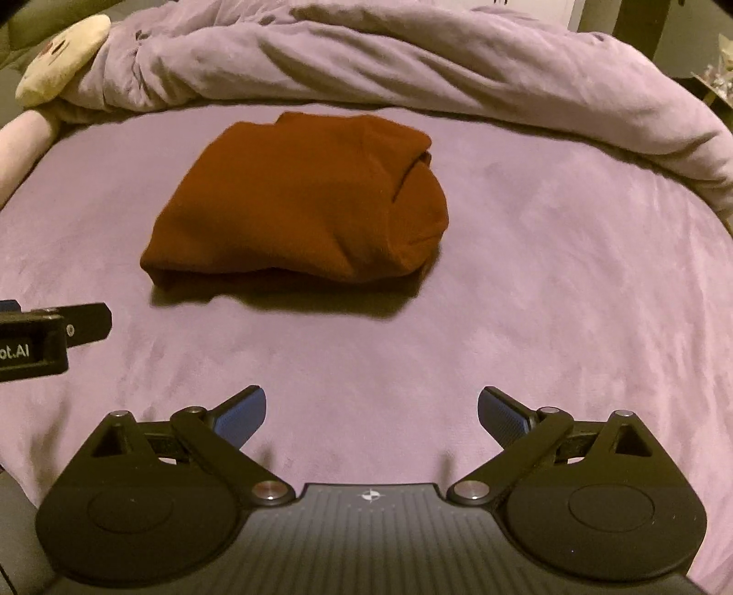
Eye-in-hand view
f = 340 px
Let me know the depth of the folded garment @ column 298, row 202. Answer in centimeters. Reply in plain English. In camera coordinates, the folded garment @ column 298, row 202 has a depth of 23.7 cm.
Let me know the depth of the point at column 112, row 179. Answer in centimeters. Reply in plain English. In camera coordinates, the point at column 112, row 179 has a depth of 35.4 cm.
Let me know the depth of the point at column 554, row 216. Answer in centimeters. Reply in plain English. In camera coordinates, the point at column 554, row 216 has a depth of 31.4 cm.
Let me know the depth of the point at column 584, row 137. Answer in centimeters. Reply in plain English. In camera coordinates, the point at column 584, row 137 has a depth of 40.7 cm.
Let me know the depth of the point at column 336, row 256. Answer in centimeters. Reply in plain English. In camera coordinates, the point at column 336, row 256 has a depth of 22.6 cm.
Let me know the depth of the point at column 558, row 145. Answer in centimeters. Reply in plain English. In camera coordinates, the point at column 558, row 145 has a depth of 38.9 cm.
